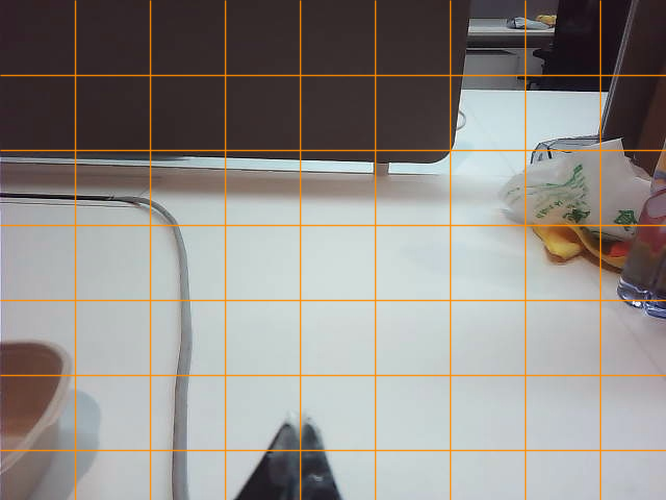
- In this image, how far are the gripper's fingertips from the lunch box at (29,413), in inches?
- About 10.8 inches.
